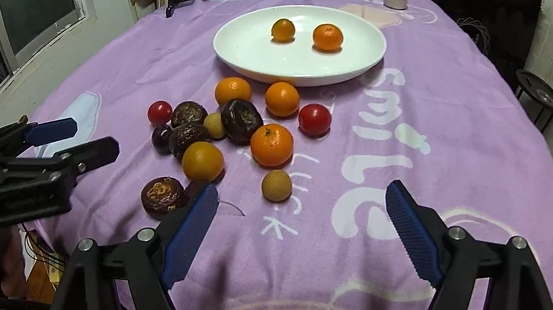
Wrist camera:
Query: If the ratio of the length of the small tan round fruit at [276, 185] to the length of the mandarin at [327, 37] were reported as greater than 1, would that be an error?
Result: Yes.
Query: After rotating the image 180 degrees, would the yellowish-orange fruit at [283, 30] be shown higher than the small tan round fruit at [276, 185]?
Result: No.
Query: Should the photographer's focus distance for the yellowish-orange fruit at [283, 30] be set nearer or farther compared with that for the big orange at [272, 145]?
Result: Farther.
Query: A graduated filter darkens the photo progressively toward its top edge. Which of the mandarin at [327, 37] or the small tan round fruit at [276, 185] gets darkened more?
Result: The mandarin.
